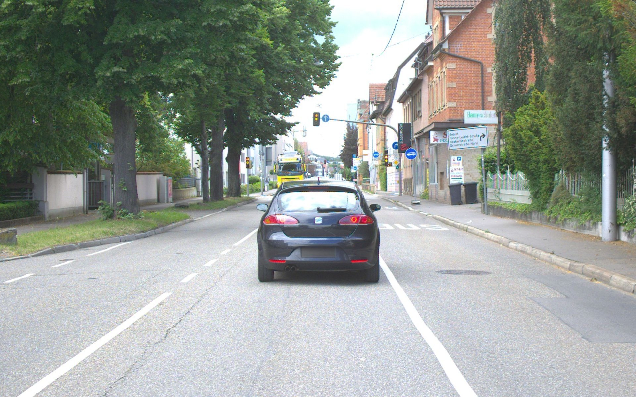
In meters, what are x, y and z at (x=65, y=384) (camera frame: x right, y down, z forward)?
(-1.92, 1.44, 8.69)

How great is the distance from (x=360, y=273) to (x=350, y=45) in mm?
62014

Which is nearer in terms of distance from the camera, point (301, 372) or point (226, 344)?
point (301, 372)

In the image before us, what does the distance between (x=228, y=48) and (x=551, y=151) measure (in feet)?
31.4

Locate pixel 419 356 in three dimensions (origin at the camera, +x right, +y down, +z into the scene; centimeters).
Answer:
(89, 138, 977)

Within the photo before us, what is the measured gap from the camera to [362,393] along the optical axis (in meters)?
8.00

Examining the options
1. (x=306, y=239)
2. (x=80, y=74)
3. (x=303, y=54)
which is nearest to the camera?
(x=306, y=239)

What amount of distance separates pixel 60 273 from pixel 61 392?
39.6 ft

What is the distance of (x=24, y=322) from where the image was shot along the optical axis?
12784 millimetres

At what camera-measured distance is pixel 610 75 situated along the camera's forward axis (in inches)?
885

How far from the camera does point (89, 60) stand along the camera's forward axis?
3425 centimetres

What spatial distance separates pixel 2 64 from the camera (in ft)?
104

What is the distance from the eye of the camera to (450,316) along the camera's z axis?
41.5 ft

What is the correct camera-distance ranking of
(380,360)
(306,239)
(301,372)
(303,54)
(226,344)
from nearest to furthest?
(301,372) → (380,360) → (226,344) → (306,239) → (303,54)

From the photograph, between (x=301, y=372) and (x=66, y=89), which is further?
(x=66, y=89)

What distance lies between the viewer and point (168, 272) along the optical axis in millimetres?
18962

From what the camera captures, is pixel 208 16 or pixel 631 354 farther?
pixel 208 16

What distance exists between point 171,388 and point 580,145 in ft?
62.6

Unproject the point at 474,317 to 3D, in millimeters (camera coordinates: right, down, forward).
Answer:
(1741, 1340, 12489)

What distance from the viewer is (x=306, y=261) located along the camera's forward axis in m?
15.1

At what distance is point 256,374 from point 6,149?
3055cm

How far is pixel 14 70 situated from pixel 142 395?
100 feet

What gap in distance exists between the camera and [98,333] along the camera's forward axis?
38.0 feet
